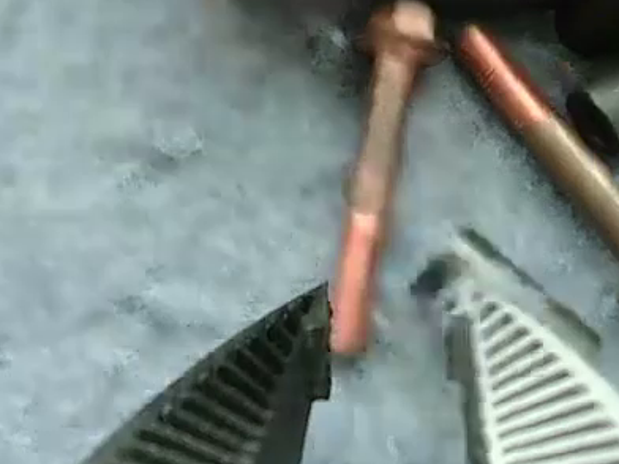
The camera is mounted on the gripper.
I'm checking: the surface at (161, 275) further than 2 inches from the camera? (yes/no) yes
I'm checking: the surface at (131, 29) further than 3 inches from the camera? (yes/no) yes
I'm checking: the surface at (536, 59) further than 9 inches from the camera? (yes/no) no
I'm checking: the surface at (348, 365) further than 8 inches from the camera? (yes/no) no
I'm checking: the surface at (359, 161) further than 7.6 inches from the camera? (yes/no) no
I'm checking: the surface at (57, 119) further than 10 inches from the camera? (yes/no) no
